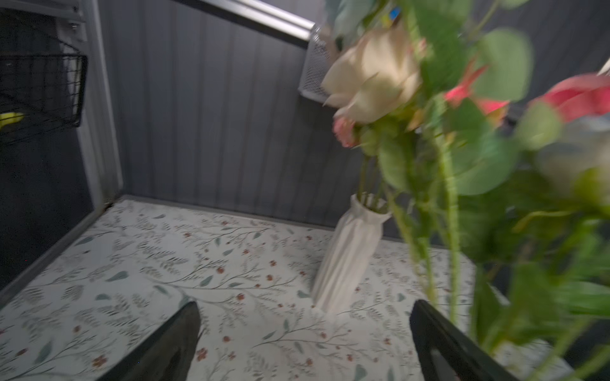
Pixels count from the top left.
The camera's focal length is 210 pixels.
can u tell if the white vase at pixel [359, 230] is left or right of gripper right
After a 9 cm push forward along its pointing axis, is the end effector still shy of the white vase? yes
